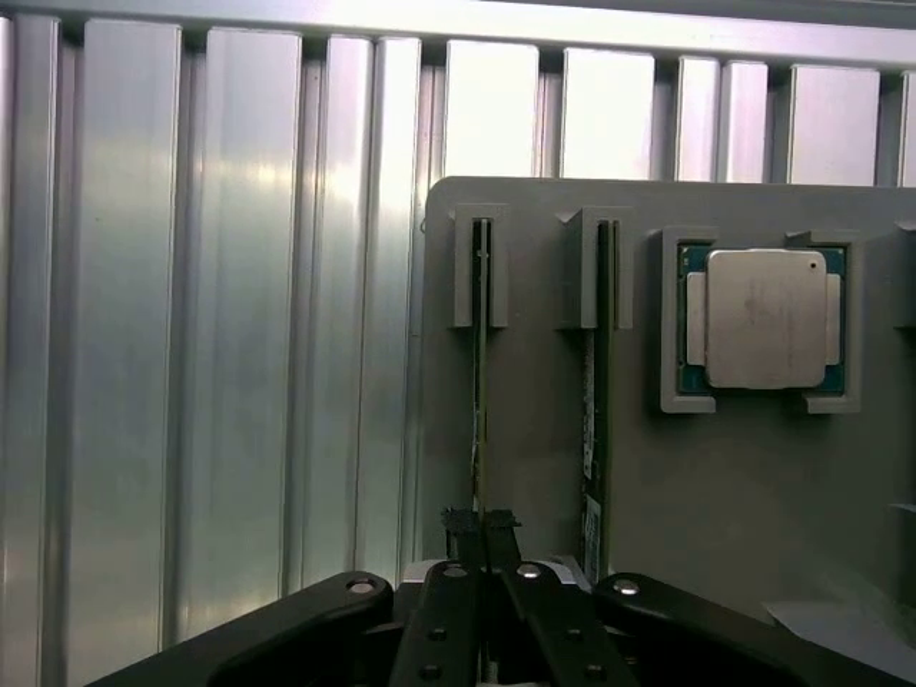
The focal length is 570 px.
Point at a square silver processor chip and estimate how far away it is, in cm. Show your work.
Position in the image: (765, 294)
Opposite edges: (766, 249), (766, 388)
Span in the image = 388 − 249 = 139 px
Actual span ≈ 4.3 cm
Depth = focal length × actual span ÷ span in the image = 570 × 4.3 ÷ 139 = 17.6 cm
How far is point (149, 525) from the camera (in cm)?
18.7
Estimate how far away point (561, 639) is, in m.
0.082
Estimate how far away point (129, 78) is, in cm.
18.5
